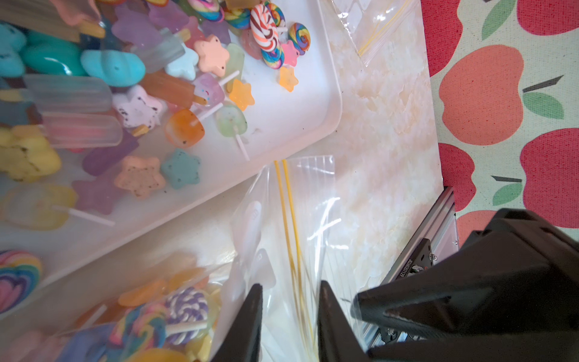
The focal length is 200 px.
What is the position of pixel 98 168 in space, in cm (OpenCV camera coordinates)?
(-9.6, -0.4, 10.4)

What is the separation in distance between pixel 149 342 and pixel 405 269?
371 mm

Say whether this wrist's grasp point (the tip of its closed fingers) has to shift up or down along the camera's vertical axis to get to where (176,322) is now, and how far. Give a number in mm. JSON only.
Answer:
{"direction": "down", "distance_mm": 22}

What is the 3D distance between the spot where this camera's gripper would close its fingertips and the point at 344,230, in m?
0.17

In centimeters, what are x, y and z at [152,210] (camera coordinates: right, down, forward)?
(-8.3, 1.9, 12.5)

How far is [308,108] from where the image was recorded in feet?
0.68

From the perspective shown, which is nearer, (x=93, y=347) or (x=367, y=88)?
(x=93, y=347)

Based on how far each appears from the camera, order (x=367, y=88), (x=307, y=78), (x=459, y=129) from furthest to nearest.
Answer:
(x=459, y=129) → (x=367, y=88) → (x=307, y=78)

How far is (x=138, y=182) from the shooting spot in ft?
0.37

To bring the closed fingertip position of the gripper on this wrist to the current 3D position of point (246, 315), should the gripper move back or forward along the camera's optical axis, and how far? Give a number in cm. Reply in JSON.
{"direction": "back", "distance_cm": 2.2}

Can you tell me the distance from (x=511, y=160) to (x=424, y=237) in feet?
0.82

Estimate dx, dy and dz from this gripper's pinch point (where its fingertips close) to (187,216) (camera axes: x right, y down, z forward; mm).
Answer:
(-68, -25, 45)

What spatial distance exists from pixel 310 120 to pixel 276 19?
0.09m

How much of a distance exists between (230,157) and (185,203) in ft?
0.15

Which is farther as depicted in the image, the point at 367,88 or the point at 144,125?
the point at 367,88

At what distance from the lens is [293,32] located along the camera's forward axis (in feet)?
0.61

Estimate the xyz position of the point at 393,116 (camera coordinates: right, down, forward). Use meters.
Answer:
(0.175, -0.092, 0.326)

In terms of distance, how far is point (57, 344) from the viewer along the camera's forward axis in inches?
3.54

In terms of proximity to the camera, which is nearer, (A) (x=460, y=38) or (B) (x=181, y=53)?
(B) (x=181, y=53)

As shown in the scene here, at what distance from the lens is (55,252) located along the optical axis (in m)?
0.10

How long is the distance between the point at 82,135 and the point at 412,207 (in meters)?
0.44

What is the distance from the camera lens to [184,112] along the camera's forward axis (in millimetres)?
129

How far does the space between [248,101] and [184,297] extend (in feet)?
0.44

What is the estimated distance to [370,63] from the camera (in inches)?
11.16

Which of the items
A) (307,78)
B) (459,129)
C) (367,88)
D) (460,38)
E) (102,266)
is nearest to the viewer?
(102,266)

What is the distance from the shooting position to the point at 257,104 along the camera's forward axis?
171 mm

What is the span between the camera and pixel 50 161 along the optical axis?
91 millimetres
